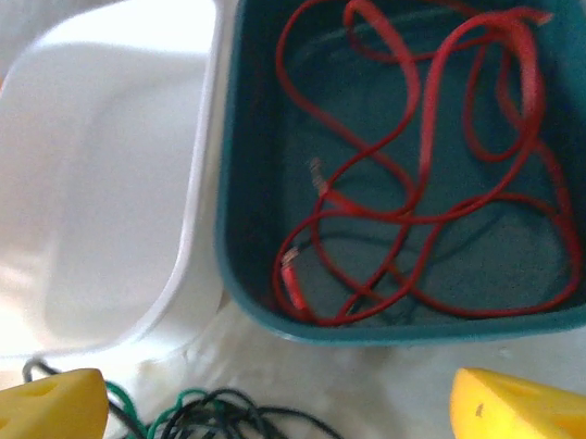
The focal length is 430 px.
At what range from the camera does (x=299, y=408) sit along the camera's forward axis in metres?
0.202

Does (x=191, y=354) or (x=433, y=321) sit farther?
(x=191, y=354)

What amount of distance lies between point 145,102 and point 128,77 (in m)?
0.029

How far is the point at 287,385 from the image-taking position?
20.9 centimetres

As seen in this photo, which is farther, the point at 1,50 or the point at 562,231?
the point at 1,50

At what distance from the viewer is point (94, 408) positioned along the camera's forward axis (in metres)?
0.085

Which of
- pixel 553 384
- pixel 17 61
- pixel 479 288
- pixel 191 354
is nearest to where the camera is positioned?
pixel 553 384

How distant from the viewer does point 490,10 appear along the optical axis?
0.266m

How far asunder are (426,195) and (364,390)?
0.350 ft

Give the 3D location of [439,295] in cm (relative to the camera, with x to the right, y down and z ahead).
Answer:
(7.0, 3.6, 20.7)

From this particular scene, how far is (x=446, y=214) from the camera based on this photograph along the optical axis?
209 mm

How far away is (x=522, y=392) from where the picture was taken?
0.257 feet

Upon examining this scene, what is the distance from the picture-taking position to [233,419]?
0.655 feet

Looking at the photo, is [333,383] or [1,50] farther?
[1,50]

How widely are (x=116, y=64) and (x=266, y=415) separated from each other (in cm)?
28.2

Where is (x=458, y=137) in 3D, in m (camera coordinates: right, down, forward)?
(0.093, -0.046, 0.245)

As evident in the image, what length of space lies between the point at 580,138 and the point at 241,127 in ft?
0.500

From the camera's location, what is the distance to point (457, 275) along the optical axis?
0.686 feet

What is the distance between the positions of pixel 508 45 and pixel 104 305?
28.2 cm

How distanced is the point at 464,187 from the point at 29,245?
0.899 ft

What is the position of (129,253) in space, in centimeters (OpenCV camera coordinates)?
(-10.5, 2.2, 27.0)

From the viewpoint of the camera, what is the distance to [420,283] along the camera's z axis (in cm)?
21.1

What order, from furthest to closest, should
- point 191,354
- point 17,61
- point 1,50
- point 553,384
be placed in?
point 1,50 > point 17,61 > point 191,354 > point 553,384
